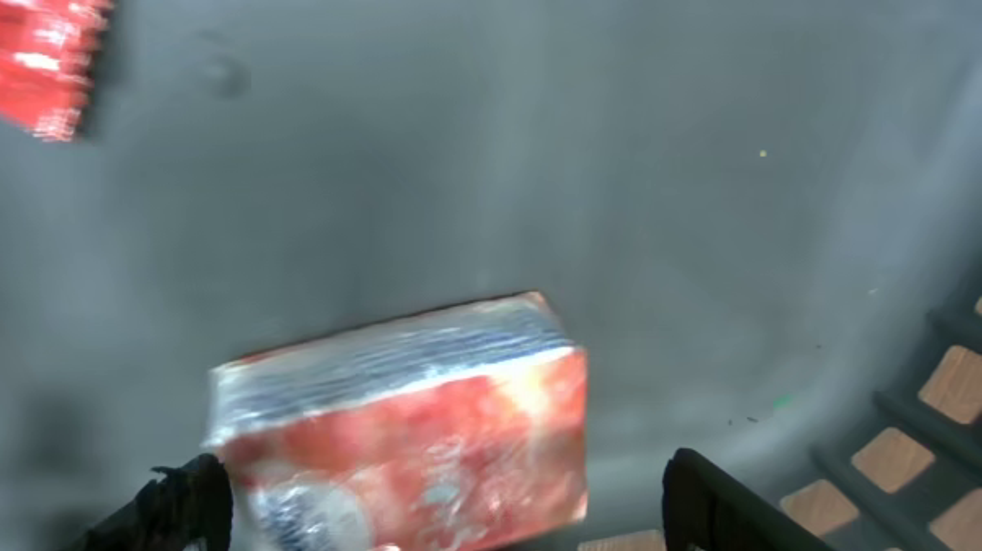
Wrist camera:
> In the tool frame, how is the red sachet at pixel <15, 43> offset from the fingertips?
Left: 6.2 cm, up: 7.2 cm, forward: 1.1 cm.
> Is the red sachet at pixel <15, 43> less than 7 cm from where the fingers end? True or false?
False.
